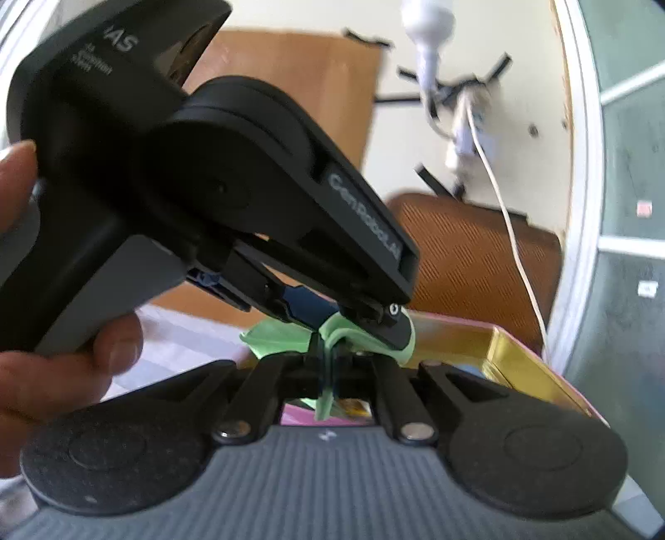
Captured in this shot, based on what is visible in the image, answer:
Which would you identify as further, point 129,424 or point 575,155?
point 575,155

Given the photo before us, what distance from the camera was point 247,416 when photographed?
0.06 meters

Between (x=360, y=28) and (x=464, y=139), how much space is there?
11.90 inches

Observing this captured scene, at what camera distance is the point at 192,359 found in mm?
305

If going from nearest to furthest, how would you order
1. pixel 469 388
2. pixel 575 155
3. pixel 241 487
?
1. pixel 241 487
2. pixel 469 388
3. pixel 575 155

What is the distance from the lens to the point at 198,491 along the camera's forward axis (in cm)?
4.0

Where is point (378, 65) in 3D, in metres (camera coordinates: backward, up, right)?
(-0.464, 0.371, 0.084)

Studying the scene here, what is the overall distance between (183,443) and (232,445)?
10 mm

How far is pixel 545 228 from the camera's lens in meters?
0.45

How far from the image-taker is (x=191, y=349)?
328 mm

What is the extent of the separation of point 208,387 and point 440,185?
484 mm

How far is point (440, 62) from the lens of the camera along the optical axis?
1.474 feet

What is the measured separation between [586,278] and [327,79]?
551mm

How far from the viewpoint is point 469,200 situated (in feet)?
1.54

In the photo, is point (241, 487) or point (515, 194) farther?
point (515, 194)

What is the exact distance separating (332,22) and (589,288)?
2.151 feet

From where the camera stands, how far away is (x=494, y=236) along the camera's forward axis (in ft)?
1.45

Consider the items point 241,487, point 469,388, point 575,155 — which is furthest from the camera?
point 575,155

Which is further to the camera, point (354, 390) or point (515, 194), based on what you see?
point (515, 194)

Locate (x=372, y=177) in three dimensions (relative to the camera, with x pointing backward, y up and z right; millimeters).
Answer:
(-492, 153, 68)

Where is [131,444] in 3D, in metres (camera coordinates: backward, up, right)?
(-0.046, -0.036, -0.041)

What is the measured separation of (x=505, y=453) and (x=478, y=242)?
0.45m

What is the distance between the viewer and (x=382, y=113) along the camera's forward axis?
480 millimetres
